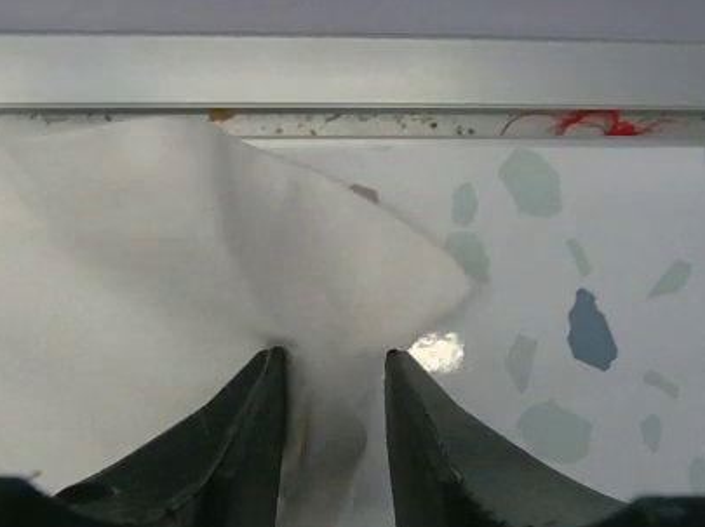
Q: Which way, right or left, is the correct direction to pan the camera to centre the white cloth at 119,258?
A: left
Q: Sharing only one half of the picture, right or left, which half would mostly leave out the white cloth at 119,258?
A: right
